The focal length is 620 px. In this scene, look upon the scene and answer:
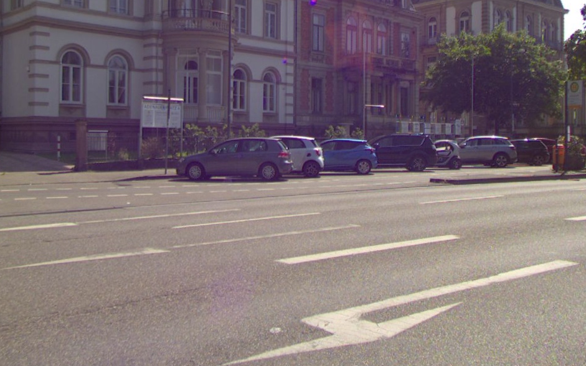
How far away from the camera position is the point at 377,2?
44.0 meters

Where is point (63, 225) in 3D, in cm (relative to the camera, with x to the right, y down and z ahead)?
(-372, 66, 987)

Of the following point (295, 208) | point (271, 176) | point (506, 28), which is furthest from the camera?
point (506, 28)

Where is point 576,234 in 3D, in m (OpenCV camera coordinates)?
(3.85, 0.66, 8.84)

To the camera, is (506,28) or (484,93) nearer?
(484,93)

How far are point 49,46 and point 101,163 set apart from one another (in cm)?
771

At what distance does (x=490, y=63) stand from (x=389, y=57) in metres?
12.2

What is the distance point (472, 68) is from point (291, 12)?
62.4ft

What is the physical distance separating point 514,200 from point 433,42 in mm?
54930

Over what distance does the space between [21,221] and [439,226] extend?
22.7 feet

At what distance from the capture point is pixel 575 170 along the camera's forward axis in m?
24.9

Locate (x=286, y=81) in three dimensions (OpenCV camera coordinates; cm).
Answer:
(-42, -614, 3874)

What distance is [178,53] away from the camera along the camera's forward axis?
30.8 m

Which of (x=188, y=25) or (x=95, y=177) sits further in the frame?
(x=188, y=25)

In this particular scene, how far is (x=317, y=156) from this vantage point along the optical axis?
23.3 m

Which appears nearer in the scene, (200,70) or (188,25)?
(200,70)

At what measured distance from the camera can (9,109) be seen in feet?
96.3

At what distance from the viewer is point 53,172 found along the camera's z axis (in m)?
22.0

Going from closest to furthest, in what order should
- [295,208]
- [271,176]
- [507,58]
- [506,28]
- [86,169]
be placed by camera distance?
[295,208], [271,176], [86,169], [507,58], [506,28]

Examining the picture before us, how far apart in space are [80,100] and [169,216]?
66.0 feet

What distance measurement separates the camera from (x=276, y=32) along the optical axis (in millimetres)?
38120

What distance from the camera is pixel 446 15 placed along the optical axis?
6408 cm

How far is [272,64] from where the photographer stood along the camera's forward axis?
37.8 metres
